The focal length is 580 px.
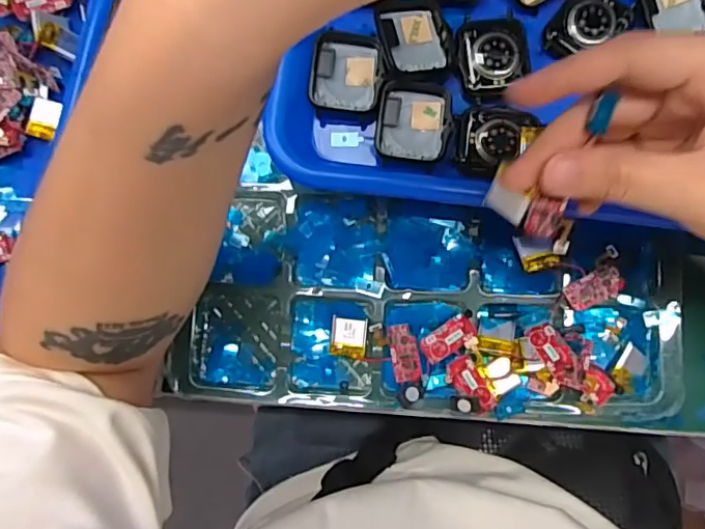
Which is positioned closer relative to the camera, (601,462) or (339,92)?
(339,92)

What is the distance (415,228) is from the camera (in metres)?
0.304

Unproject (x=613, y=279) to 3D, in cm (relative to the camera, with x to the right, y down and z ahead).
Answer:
(13.3, 0.8, 29.0)

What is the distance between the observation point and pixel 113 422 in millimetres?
222

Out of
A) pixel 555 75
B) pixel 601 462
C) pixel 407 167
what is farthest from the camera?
pixel 601 462

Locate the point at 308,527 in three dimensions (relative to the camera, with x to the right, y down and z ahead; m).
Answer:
(-0.024, 0.141, 0.316)

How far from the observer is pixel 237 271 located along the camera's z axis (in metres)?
0.317

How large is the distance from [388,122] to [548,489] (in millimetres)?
278

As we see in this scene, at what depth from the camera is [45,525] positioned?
0.645ft

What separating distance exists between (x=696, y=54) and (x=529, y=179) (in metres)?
0.068

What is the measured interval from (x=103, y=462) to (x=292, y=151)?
0.157 metres

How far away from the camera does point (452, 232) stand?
11.98 inches

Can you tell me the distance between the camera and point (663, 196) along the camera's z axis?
0.201 meters

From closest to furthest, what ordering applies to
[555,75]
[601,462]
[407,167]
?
[555,75]
[407,167]
[601,462]

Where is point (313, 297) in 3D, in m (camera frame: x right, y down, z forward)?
(-0.020, 0.017, 0.310)

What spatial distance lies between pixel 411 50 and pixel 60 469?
0.242 meters

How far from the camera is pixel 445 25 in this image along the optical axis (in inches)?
11.81

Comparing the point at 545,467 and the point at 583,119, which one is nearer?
the point at 583,119

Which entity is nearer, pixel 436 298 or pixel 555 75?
pixel 555 75

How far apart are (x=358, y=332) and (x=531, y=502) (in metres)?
0.186

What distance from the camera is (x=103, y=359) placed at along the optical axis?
0.759 ft

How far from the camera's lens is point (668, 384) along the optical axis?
28.6cm

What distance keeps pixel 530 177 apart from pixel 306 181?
0.113 metres
